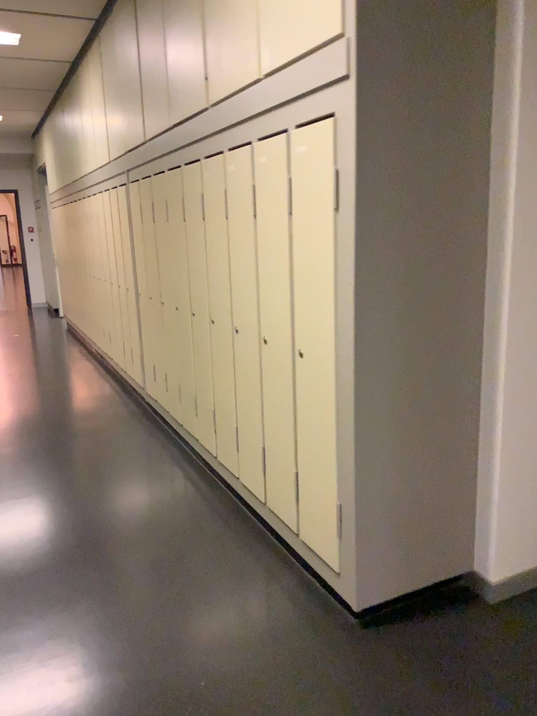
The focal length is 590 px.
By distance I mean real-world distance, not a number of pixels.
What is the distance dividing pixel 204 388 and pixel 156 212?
128cm

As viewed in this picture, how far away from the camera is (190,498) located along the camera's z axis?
3.21 m

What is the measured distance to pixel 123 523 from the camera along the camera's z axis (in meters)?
2.94

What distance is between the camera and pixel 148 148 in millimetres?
3678

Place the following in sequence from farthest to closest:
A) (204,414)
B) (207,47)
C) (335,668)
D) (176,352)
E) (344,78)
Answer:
(176,352) → (204,414) → (207,47) → (335,668) → (344,78)

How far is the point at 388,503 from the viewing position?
2.08 meters

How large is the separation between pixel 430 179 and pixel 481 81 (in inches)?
13.7

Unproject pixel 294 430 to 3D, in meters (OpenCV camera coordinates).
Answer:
(0.10, 0.32, 2.34)

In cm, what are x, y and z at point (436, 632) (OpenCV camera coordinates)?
(60, 100, 210)

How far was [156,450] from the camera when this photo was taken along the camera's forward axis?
3926 millimetres

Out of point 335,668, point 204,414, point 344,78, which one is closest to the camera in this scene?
point 344,78

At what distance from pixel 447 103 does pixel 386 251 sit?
1.70 ft

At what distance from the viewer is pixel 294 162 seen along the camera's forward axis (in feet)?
6.90

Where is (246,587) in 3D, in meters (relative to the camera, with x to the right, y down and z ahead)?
(-0.09, 0.96, 2.39)

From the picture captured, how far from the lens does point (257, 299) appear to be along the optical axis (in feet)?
8.28

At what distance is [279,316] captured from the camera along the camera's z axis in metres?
2.35

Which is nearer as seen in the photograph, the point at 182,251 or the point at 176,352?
the point at 182,251

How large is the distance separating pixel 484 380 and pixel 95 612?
5.54 feet

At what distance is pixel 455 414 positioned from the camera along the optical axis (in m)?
2.14

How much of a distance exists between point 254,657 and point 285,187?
64.9 inches

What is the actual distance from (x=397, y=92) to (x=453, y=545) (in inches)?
65.0

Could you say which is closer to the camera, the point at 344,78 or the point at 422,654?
the point at 344,78

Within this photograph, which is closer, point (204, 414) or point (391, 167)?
point (391, 167)
